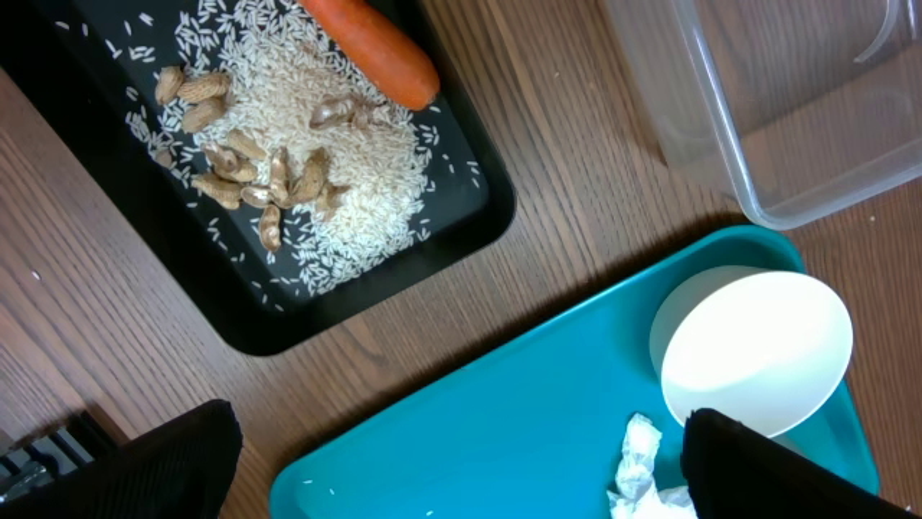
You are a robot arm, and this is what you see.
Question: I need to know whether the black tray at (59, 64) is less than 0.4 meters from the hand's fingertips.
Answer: yes

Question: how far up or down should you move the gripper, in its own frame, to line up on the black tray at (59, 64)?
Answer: 0.058 meters up

